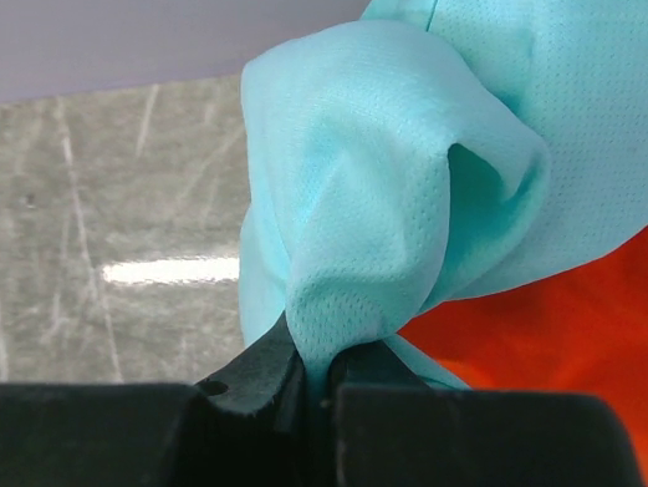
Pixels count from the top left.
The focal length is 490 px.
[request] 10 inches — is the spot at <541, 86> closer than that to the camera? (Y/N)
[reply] Y
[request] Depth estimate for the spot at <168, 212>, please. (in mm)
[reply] roughly 410 millimeters
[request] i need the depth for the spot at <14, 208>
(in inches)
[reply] roughly 17.3 inches
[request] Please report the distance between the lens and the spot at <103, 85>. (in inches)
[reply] roughly 16.3 inches
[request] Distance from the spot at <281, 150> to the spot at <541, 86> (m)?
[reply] roughly 0.077 meters
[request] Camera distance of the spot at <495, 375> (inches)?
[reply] roughly 9.5 inches
